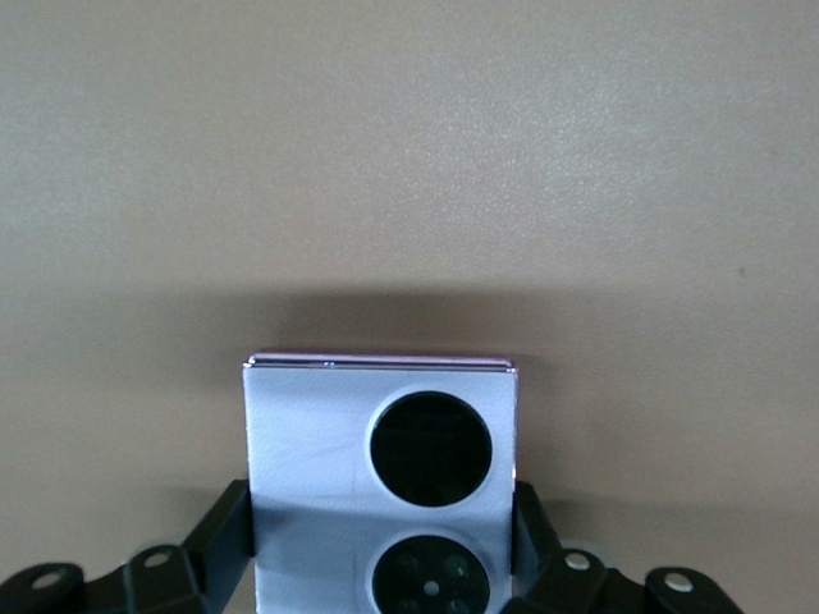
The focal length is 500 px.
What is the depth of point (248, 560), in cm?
14.7
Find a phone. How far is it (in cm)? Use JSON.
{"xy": [381, 454], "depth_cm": 12.7}
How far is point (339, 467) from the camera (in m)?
0.130
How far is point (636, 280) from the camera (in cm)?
13.4
